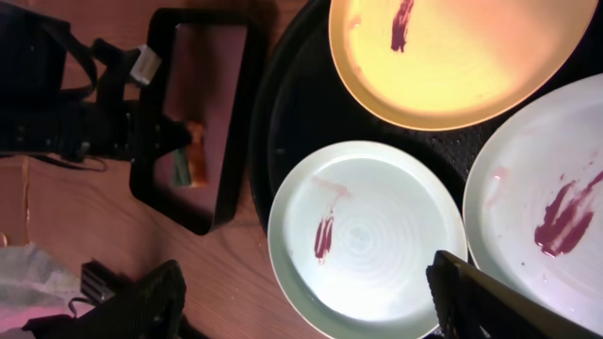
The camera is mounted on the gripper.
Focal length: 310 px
Pick the nearer of point [297, 123] and point [564, 51].
point [564, 51]
how much farther is point [255, 215] compared to point [477, 199]
Report lengths in cm.
14.4cm
Relative to the camera, is point [531, 112] farther off than point [142, 86]?
no
What is the depth value of point [521, 237]? Report lengths in cm.
22.9cm
Compute the norm of the vector from point [564, 51] to point [531, 112]. Report lengths in cm.
4.2cm
